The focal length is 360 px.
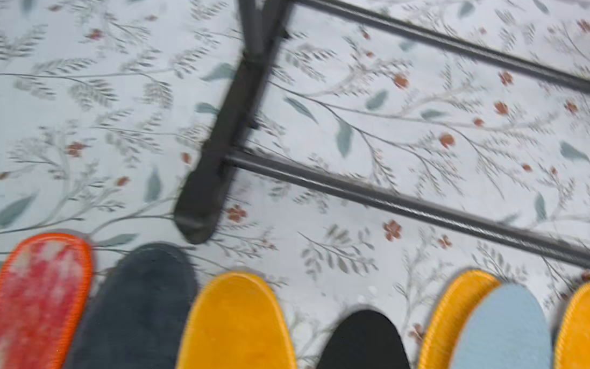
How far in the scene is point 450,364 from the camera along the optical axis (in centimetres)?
22.7

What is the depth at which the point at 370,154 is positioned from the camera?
0.320 metres

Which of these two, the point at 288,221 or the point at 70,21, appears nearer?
the point at 288,221

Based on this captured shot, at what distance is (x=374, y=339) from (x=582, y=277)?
7.36 inches

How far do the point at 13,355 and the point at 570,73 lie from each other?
0.527 metres

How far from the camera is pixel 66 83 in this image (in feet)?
1.184

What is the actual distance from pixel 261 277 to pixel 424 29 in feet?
0.946

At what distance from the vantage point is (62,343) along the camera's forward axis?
25.5 centimetres

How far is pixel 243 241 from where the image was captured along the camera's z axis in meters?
0.289

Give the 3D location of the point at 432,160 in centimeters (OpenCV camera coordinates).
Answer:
(12.5, -2.0, 31.4)

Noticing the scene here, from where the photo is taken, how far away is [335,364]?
0.787ft

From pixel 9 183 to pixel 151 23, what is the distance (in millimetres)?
179

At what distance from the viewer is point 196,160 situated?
32.1 centimetres

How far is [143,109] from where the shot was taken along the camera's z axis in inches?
13.62

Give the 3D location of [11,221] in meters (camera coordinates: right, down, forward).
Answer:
(-0.202, 0.028, 0.305)

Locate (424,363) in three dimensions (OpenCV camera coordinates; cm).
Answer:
(9.3, 12.1, 23.9)

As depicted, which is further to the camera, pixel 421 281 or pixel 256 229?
pixel 256 229

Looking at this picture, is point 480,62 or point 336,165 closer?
point 336,165

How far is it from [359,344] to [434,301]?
6.8cm

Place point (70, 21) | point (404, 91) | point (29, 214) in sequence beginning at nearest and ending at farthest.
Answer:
point (29, 214)
point (404, 91)
point (70, 21)

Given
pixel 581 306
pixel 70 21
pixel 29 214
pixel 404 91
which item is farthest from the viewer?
pixel 70 21

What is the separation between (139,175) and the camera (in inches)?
12.51

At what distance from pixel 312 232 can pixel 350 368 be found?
0.101 m
